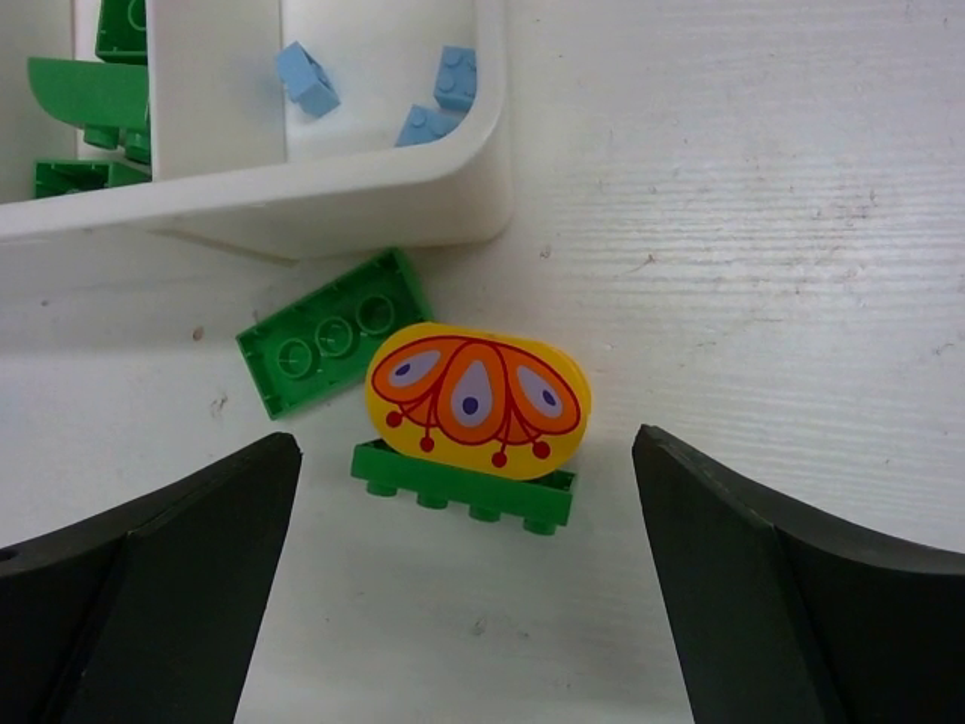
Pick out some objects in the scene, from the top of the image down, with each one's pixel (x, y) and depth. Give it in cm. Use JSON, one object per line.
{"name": "green toy brick", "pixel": [121, 38], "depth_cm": 19.1}
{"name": "blue toy brick", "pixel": [456, 80], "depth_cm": 18.3}
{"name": "blue toy brick", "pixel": [306, 82], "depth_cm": 18.5}
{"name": "green toy brick", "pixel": [109, 101], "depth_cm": 18.0}
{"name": "blue toy brick", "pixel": [422, 124], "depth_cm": 18.5}
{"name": "white plastic bin", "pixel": [237, 165], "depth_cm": 17.3}
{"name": "green toy brick", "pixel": [52, 177], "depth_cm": 19.9}
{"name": "green toy brick", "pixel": [324, 343], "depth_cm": 19.9}
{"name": "yellow butterfly toy block", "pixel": [454, 395], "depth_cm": 16.4}
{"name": "green toy brick", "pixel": [545, 504], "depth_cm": 16.1}

